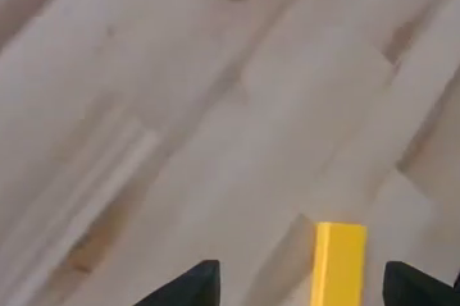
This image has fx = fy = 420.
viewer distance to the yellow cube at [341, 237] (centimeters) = 27.1
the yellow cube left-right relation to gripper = right
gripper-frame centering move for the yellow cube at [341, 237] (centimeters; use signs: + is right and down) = (3.5, 5.4)
